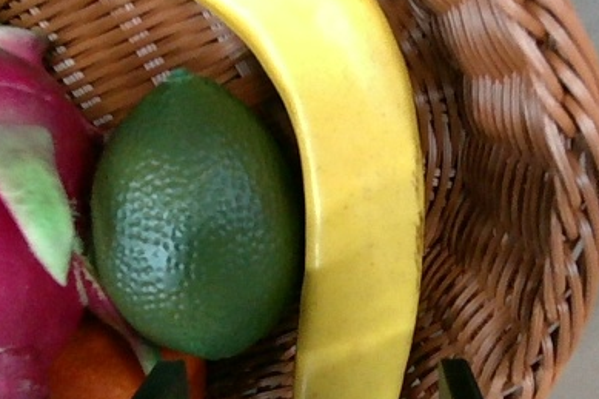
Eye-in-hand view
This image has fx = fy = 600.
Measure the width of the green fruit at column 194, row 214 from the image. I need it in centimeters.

7.2 centimeters.

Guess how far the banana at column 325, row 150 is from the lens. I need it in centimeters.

16.1 centimeters.

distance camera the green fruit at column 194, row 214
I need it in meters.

0.159 meters.

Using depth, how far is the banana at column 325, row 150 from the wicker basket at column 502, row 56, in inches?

2.0 inches.

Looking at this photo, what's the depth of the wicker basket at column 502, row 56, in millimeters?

151 millimeters.

